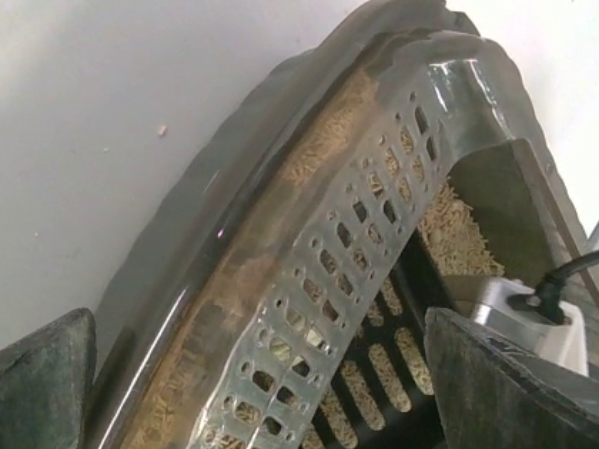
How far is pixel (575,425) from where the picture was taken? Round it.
~8 centimetres

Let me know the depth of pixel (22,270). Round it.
~17 centimetres

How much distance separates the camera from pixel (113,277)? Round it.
~20 centimetres

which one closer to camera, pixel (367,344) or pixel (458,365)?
pixel (458,365)

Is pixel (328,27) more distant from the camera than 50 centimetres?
no

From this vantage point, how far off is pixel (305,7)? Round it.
~24 centimetres

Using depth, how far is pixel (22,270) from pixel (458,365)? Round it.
~13 centimetres

